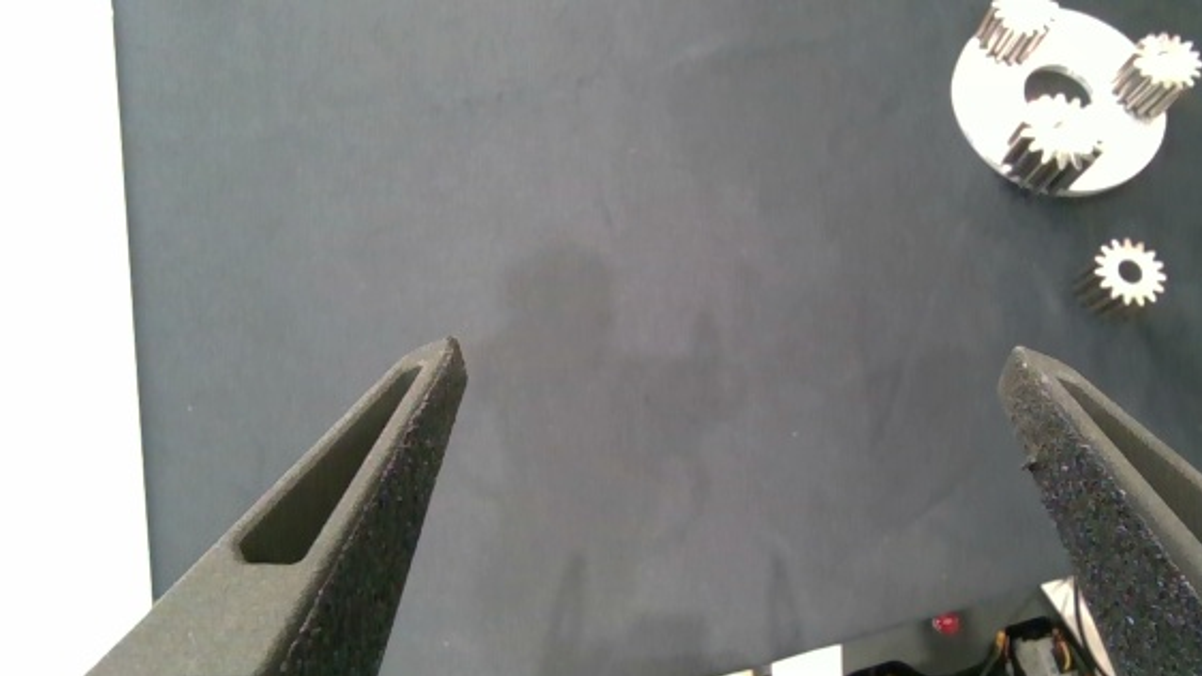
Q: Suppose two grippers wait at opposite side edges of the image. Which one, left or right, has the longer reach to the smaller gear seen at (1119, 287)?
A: left
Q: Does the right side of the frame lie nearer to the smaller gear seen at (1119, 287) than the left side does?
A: yes
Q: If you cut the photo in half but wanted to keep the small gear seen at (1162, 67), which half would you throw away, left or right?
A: left
